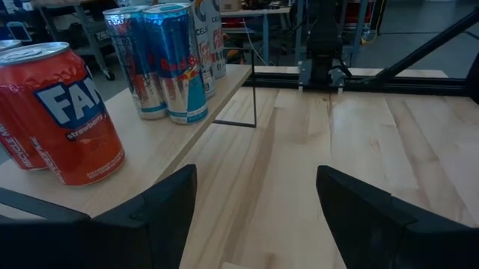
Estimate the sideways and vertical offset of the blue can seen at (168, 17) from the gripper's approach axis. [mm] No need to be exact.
The gripper should go 82mm to the left and 85mm up.
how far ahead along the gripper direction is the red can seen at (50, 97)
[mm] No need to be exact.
Roughly 79mm ahead of the tips.
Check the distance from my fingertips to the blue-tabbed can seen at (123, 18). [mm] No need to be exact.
Distance is 250mm.
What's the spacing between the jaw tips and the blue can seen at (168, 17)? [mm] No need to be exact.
Approximately 203mm.
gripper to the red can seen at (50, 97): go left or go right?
Left, judging by the image.
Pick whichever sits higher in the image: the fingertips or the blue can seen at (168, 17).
The blue can seen at (168, 17) is higher in the image.
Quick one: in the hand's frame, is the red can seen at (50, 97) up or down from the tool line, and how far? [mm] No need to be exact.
For the arm to point straight at the red can seen at (50, 97), its up/down shift in the gripper's own frame is 22mm up.
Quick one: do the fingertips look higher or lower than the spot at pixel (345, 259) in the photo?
The fingertips are higher in the photo.
